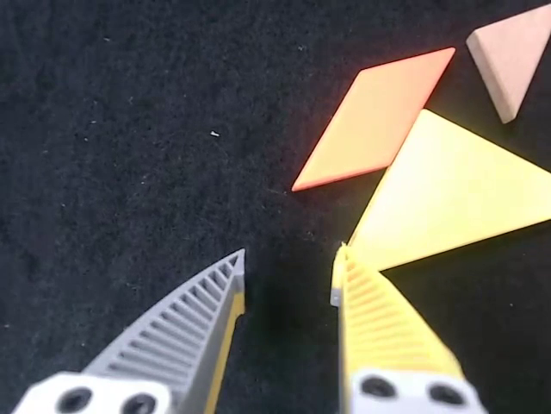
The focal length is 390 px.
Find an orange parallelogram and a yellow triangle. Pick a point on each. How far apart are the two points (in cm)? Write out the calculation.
Orange parallelogram: at (374, 116), depth ≈ 14.1 cm
Yellow triangle: at (456, 198), depth ≈ 13.4 cm
Gap across the image ≈ 3.9 cm
Depth gap = 14.1 - 13.4 = 0.7 cm
Total distance = √(gap across the image² + depth gap²) = √(3.9² + 0.7²) = 4.0 cm
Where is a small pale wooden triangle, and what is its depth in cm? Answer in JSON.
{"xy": [512, 56], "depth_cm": 14.2}
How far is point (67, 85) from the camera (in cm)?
14.7
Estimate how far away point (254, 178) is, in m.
0.14
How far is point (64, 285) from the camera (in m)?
0.14
